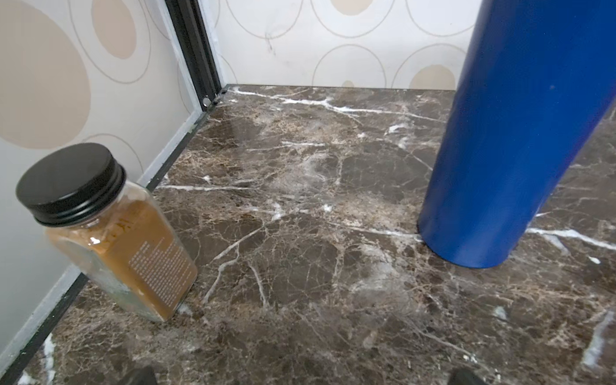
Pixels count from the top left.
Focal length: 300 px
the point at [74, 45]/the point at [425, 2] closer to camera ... The point at [74, 45]
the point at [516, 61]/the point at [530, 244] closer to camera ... The point at [516, 61]
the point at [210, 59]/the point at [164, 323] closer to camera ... The point at [164, 323]
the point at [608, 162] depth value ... 27 centimeters
